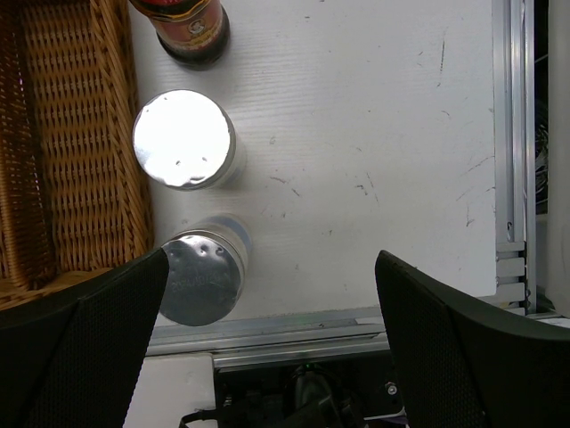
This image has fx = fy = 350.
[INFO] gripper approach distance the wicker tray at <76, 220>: 12.8 centimeters
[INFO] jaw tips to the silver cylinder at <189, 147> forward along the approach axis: 7.7 centimeters
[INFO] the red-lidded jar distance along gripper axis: 18.9 centimeters
